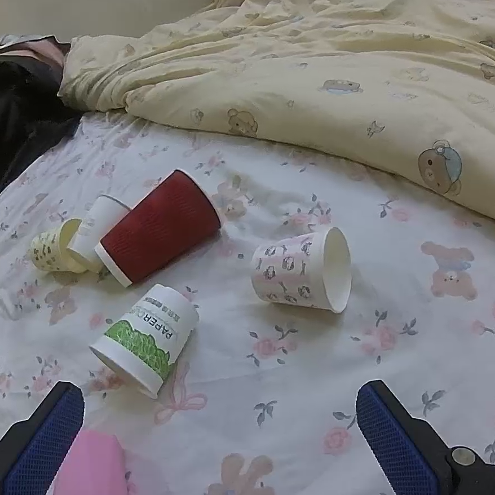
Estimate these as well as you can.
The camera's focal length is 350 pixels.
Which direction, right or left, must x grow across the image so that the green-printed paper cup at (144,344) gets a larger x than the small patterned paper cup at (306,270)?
left
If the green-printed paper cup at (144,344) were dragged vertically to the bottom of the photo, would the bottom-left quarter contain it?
yes
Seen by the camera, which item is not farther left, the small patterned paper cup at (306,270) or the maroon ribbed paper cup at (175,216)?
the small patterned paper cup
